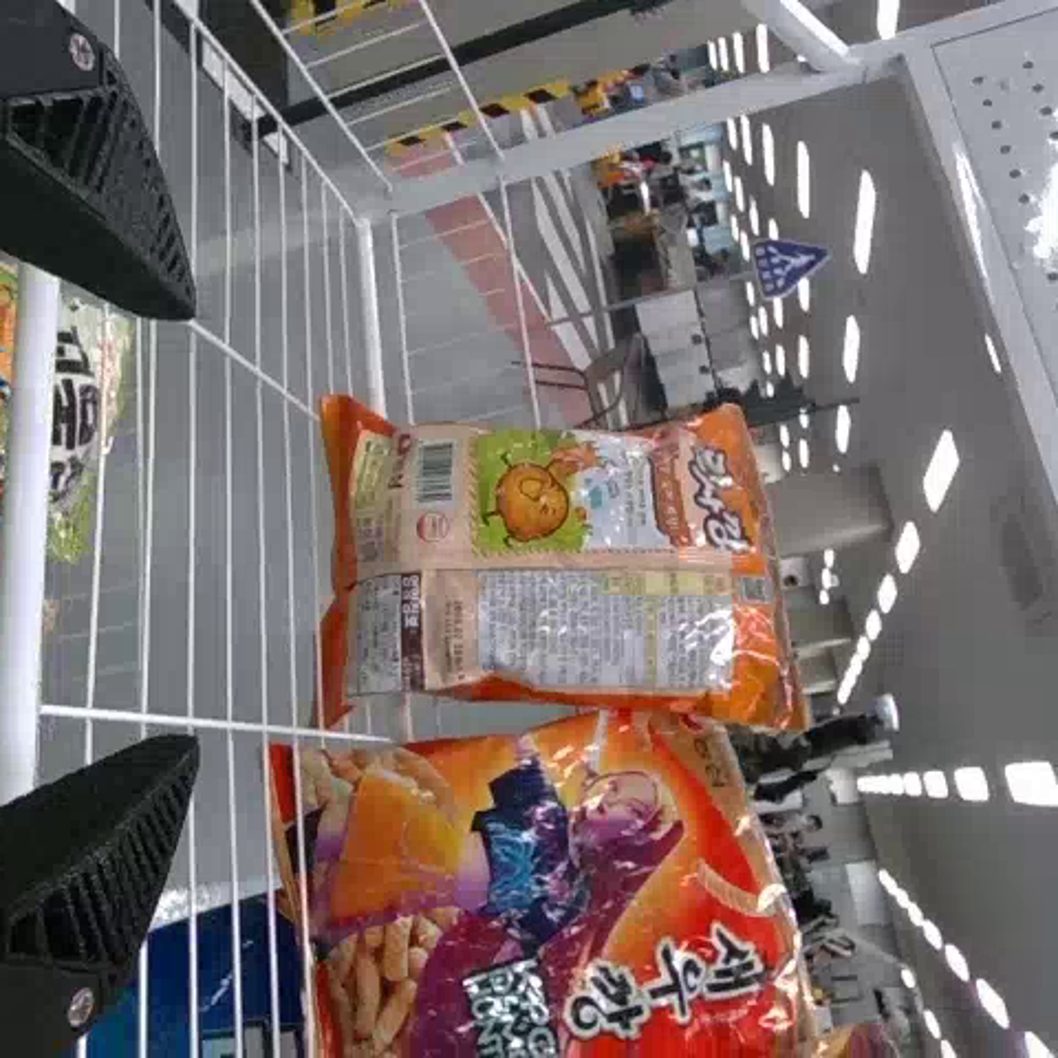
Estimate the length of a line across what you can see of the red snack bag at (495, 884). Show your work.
Physical size: about 21.6 cm
Edges: (285, 884), (781, 884)
Apparent size = 781 - 285 = 496 px
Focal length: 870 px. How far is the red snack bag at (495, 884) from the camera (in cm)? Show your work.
Depth = focal length * physical size / apparent size = 870 * 21.6 / 496 = 37.9 cm
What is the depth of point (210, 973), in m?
0.38
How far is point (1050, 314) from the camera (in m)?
0.43
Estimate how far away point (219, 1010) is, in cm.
37.6
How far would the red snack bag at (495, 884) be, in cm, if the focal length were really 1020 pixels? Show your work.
Depth = focal length * physical size / apparent size = 1020 * 21.6 / 496 = 44.4 cm
